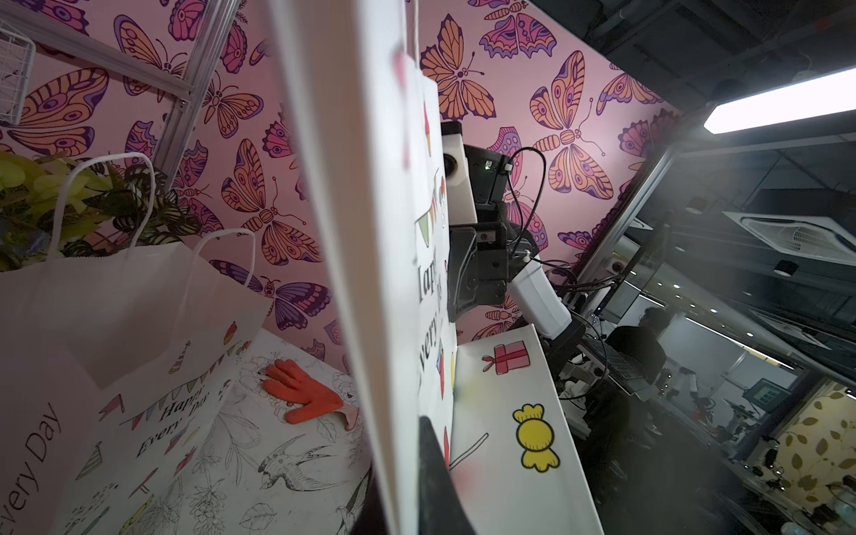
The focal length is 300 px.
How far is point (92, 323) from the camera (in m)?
0.315
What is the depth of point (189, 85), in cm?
64.6
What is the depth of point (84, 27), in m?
0.461
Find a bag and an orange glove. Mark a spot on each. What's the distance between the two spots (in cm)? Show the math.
Bag: at (129, 329), depth ≈ 35.5 cm
Orange glove: at (290, 383), depth ≈ 63.2 cm
Gap in the image plane ≈ 18.1 cm
Depth gap = 63.2 - 35.5 = 27.7 cm
Straight-line distance = √(gap in the image plane² + depth gap²) = √(18.1² + 27.7²) = 33.1 cm
